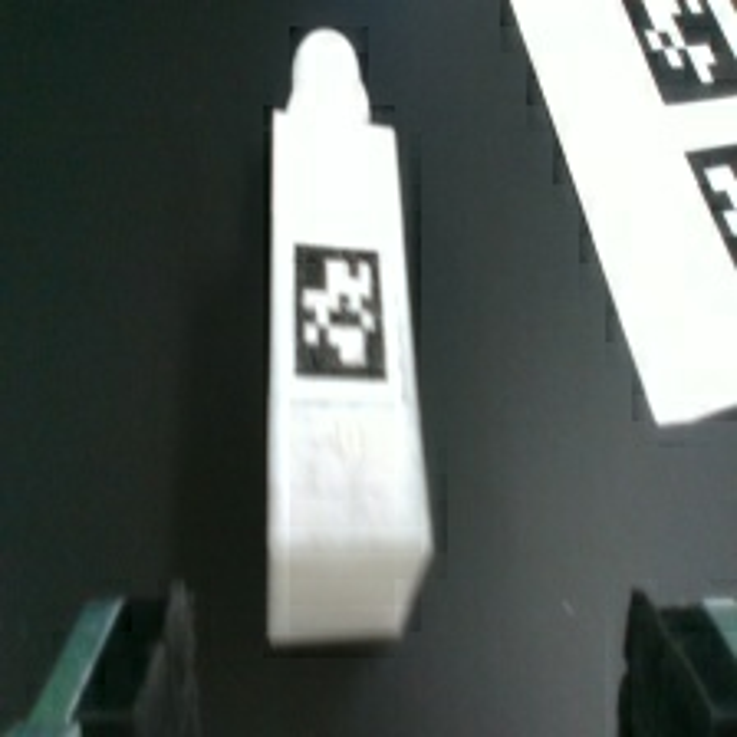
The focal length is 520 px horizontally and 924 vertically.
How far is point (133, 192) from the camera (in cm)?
15.3
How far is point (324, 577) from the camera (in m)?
0.10
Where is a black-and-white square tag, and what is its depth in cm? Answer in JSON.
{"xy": [340, 320], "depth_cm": 11.1}
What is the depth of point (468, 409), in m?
0.15
